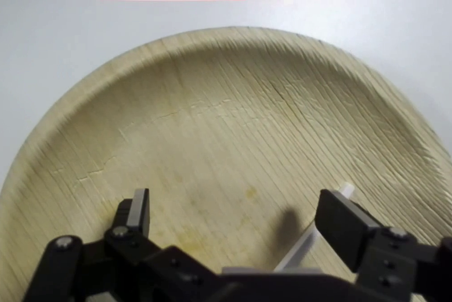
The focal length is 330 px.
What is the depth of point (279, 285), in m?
0.095
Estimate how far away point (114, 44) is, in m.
0.193
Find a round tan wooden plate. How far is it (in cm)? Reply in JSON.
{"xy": [234, 117], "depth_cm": 18.2}
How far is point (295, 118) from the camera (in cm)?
18.1
